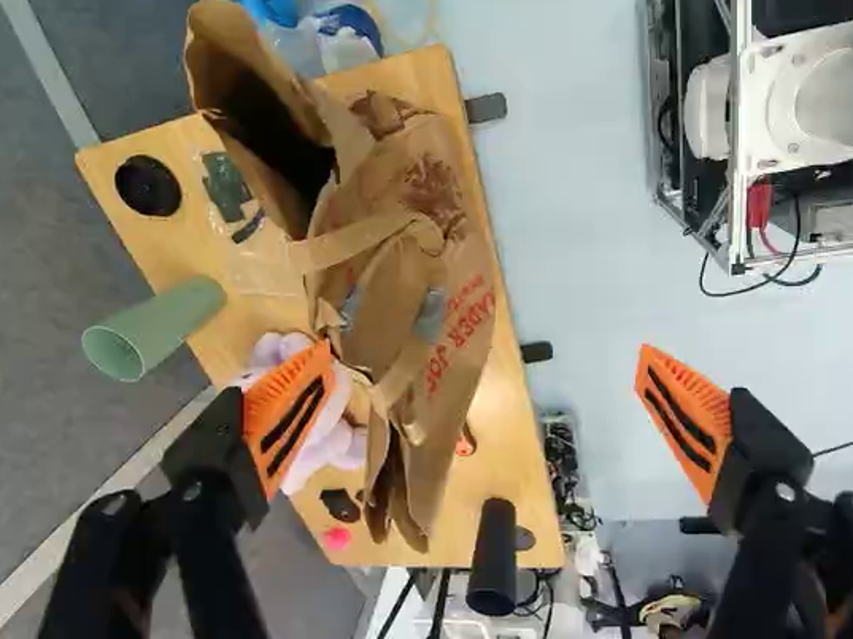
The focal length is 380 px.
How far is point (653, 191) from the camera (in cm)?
107.9
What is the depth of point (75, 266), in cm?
57.1
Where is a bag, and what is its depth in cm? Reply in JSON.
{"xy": [391, 250], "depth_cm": 35.6}
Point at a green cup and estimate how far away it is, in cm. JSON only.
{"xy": [140, 336], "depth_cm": 49.0}
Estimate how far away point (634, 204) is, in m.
1.187
